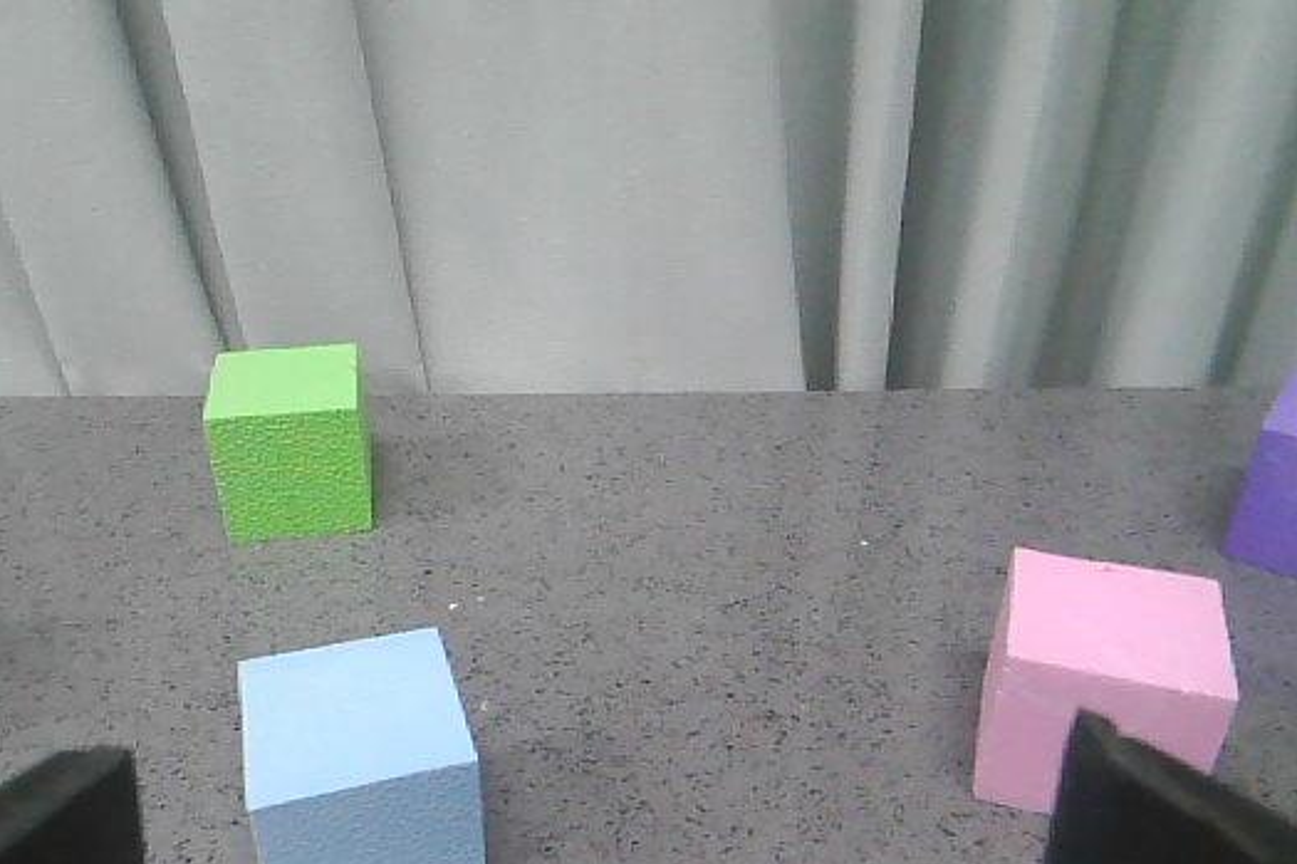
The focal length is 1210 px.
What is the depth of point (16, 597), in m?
0.490
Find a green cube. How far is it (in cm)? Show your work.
Pixel: (285, 407)
Edge pixels: (281, 350), (294, 533)
Span in the image = √((294 - 281)² + (533 - 350)²) = 183 px
True span ≈ 8.0 cm
Distance from the camera = focal length · true span / span in the image = 1210 · 8.0 / 183 = 52.9 cm
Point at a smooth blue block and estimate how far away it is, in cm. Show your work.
Pixel: (365, 786)
Edge pixels: (247, 810), (475, 764)
Span in the image = √((475 - 247)² + (810 - 764)²) = 233 px
True span ≈ 5.9 cm
Distance from the camera = focal length · true span / span in the image = 1210 · 5.9 / 233 = 30.6 cm
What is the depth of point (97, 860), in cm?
9.2
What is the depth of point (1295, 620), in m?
0.465
